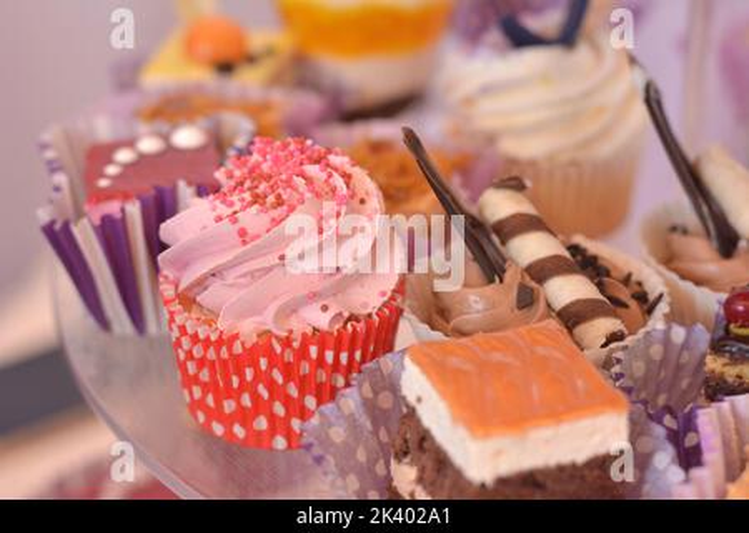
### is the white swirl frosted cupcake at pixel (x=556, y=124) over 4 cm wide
Yes.

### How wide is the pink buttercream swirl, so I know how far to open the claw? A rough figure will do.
Best guess: 6 cm.

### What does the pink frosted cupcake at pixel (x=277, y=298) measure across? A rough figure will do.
The pink frosted cupcake at pixel (x=277, y=298): about 6 cm.

